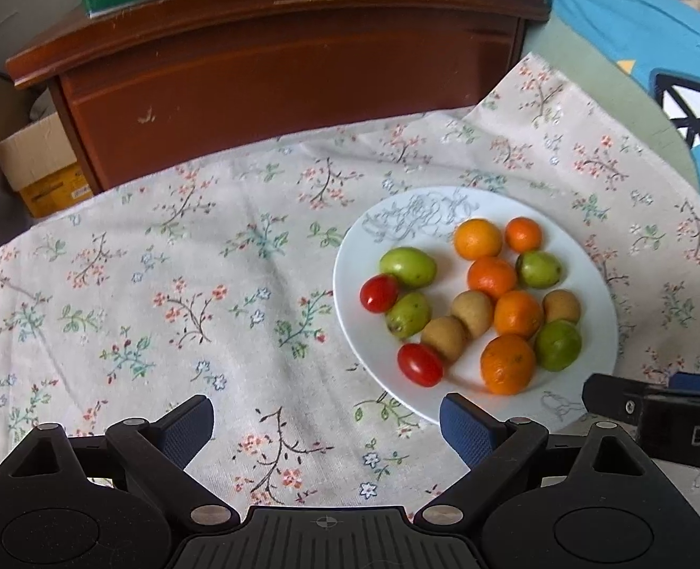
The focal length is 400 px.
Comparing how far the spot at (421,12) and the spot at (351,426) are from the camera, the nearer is the spot at (351,426).
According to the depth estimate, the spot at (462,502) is 64 mm from the camera.
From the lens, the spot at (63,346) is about 224 mm away.
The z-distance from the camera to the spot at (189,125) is 301 mm.
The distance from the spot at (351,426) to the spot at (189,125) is 271 mm.
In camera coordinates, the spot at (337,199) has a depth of 317 mm.
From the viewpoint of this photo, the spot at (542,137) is 365 mm away.
